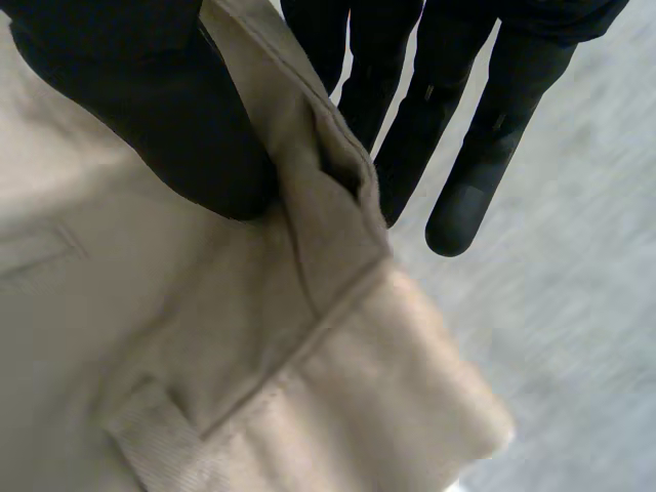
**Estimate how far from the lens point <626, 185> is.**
approximately 18.1 inches

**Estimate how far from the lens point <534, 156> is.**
approximately 19.2 inches

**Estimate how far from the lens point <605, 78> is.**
approximately 18.4 inches

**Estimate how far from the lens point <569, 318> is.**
approximately 18.7 inches

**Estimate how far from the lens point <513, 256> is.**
approximately 19.5 inches

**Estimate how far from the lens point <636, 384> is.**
approximately 17.8 inches

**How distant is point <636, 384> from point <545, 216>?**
approximately 8.4 inches

